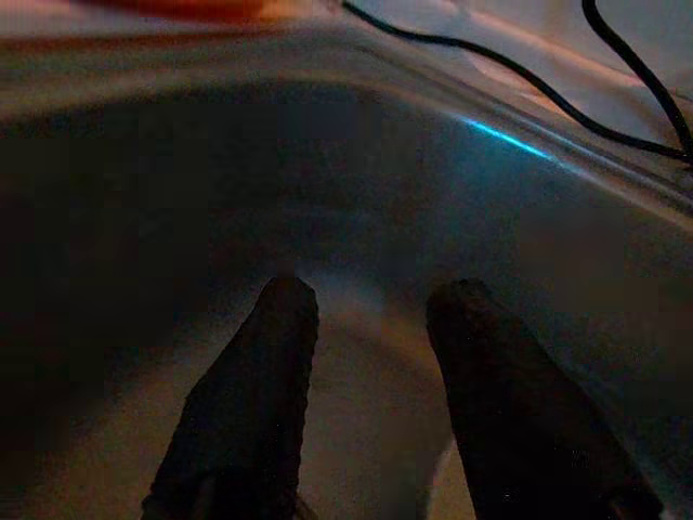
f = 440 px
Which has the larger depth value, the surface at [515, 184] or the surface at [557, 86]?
The surface at [557, 86]
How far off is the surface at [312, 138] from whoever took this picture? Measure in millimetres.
233 mm
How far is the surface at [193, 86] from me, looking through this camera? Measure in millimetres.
173 mm
